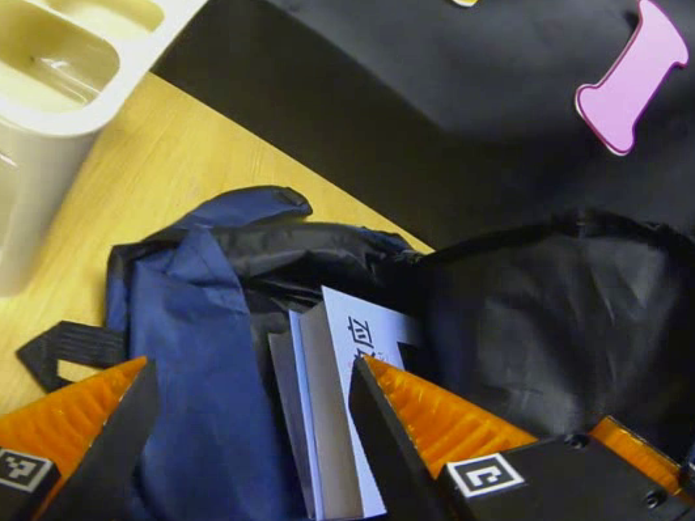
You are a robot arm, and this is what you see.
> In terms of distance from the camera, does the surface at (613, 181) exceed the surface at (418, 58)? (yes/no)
Yes
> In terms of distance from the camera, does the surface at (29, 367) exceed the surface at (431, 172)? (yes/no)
No
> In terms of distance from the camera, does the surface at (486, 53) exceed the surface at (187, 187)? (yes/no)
Yes
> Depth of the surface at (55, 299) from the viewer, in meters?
About 0.220 meters
